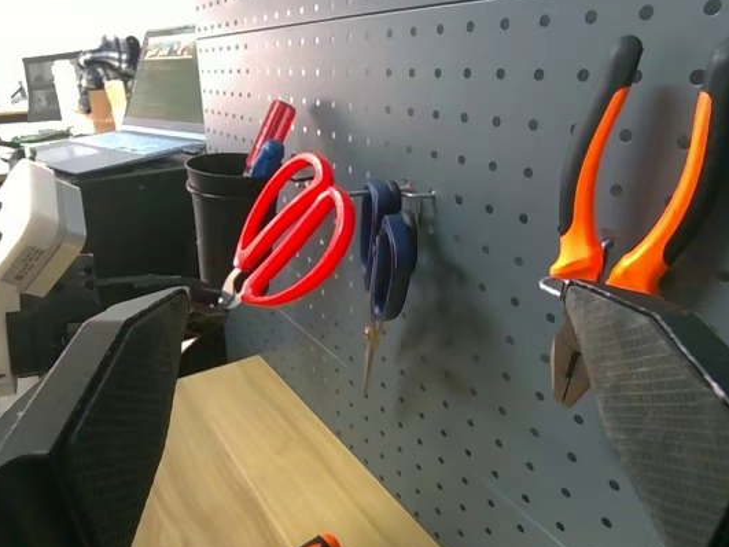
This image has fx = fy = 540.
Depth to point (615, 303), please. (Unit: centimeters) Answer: Approximately 9.1 centimeters.
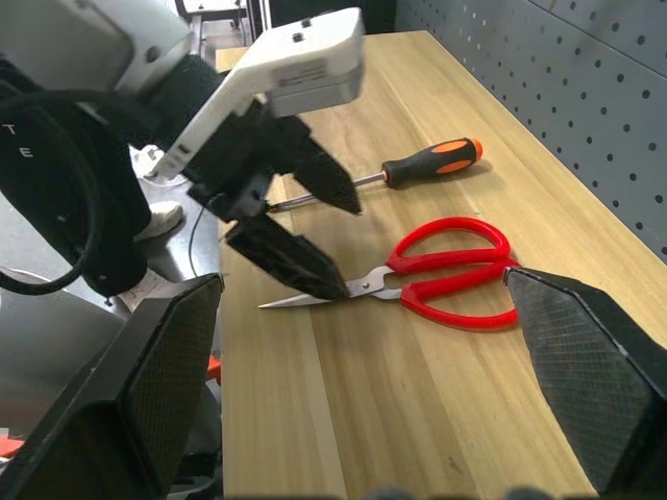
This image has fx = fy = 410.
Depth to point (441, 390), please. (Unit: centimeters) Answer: Approximately 21.2 centimeters.
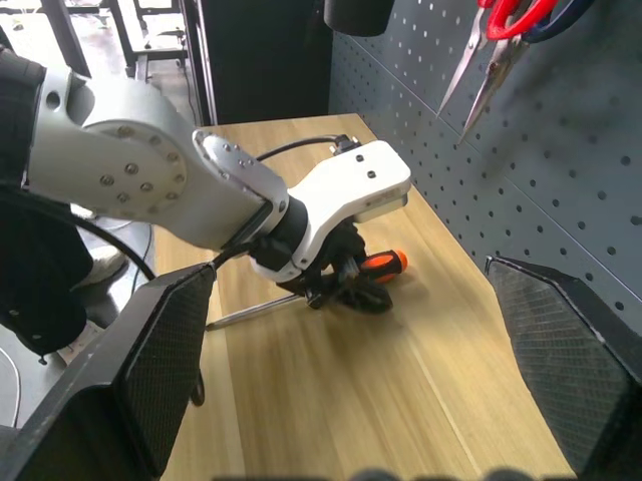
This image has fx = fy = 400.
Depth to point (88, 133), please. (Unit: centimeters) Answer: Approximately 16.0 centimeters.
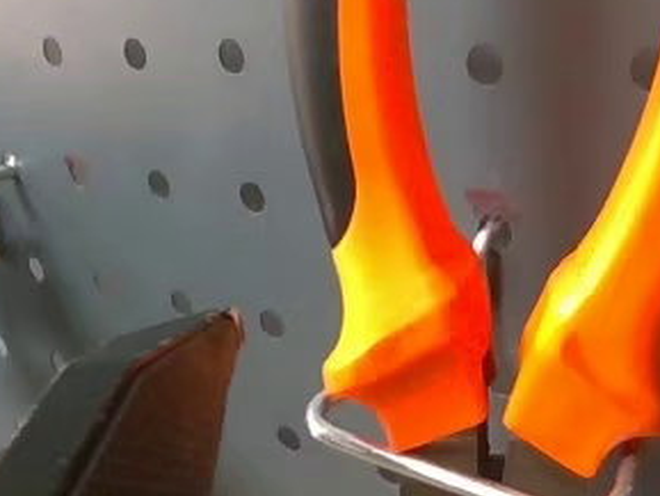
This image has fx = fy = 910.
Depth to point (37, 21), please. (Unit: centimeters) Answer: Approximately 17.9 centimeters.
